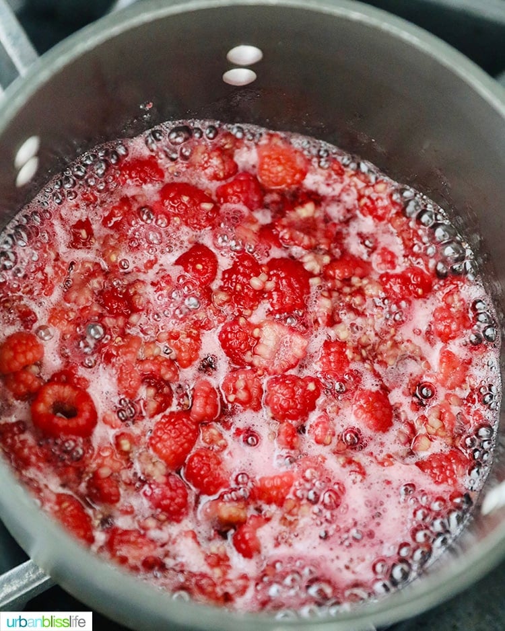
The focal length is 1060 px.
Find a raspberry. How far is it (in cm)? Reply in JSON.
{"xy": [64, 410], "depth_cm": 32.5}
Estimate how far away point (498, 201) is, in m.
0.329
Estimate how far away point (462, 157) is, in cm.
33.1
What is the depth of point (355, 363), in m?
0.346
